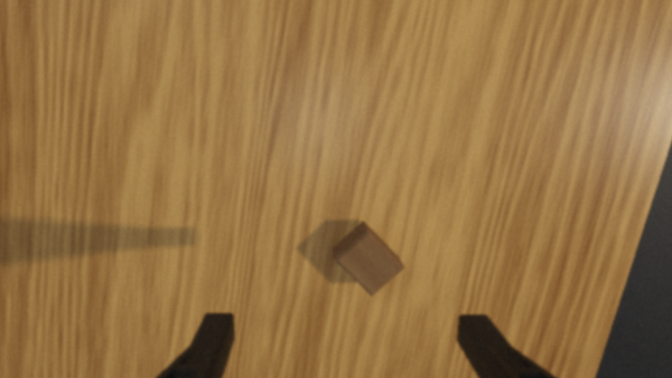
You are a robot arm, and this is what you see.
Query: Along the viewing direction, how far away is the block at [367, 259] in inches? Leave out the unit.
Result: 6.4
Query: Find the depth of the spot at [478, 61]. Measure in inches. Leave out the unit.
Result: 6.2
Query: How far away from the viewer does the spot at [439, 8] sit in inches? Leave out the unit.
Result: 6.0
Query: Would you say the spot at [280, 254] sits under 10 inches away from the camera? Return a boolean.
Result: true
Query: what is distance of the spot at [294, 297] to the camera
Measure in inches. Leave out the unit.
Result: 7.1
